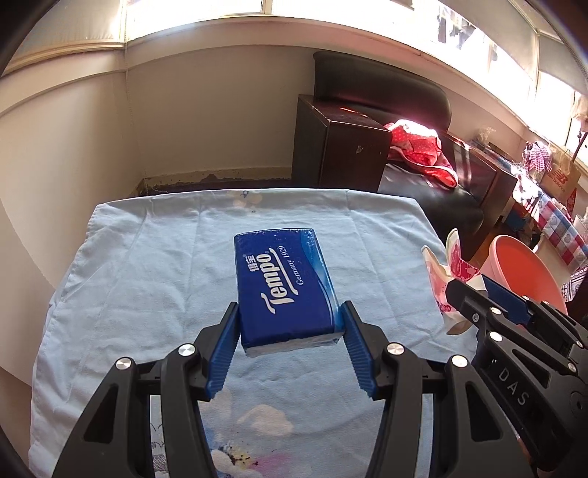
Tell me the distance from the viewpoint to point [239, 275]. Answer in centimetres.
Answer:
12.0
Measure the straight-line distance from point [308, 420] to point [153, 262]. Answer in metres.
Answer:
0.220
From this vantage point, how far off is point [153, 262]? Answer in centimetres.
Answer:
22.1
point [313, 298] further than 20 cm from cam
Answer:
no
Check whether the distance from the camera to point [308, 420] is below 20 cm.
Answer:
yes
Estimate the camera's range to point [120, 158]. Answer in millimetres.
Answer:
875
